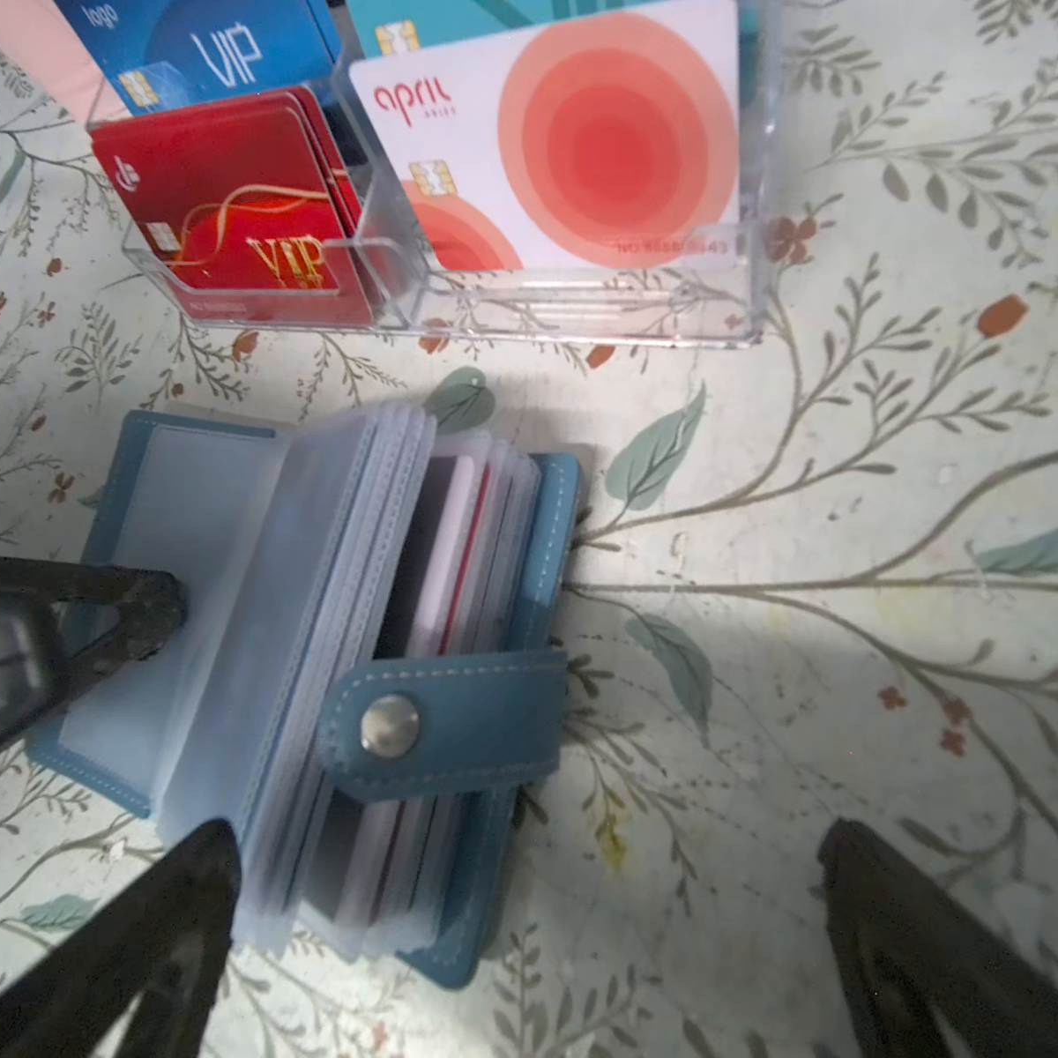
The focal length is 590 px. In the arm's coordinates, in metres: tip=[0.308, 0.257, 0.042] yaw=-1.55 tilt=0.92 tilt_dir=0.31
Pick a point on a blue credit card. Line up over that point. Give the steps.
Blue credit card: at (180, 53)
Where the gripper would land: (580, 838)
Gap right in the picture ≈ -0.089 m
Gap up in the picture ≈ 0.186 m
Picture right, in the arm's axes = (cos(yaw), sin(yaw)) = (cos(-1.55), sin(-1.55)) = (0.021, -1.000)
Picture up, in the arm's axes = (-sin(yaw), cos(yaw)) = (1.000, 0.021)
Move = gap right × picture right + gap up × picture up = -0.089 × (0.021, -1.000) + 0.186 × (1.000, 0.021) = (0.184, 0.093) m
New position = tip + move = (0.308, 0.257) + (0.184, 0.093) = (0.492, 0.350) m
Distance to move = √(0.184² + 0.093²) = 0.206 m
Already lined up (within 0.02 m)? 0.206 ≥ 0.02, so no
